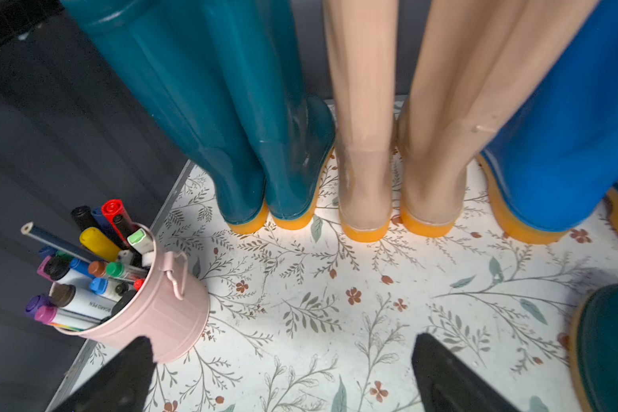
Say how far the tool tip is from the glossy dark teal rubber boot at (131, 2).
17.9 cm.

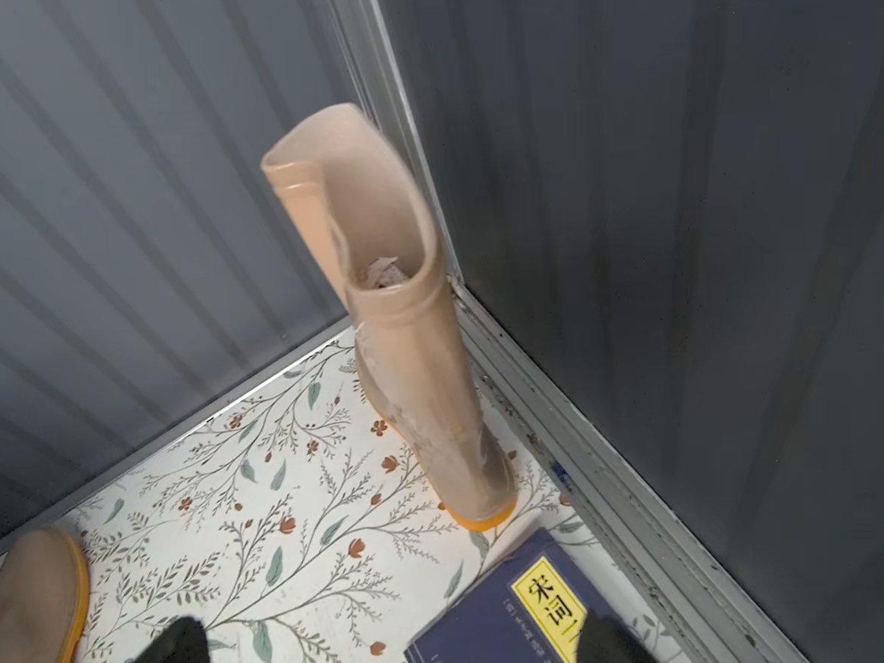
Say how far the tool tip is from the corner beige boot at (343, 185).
19.6 cm.

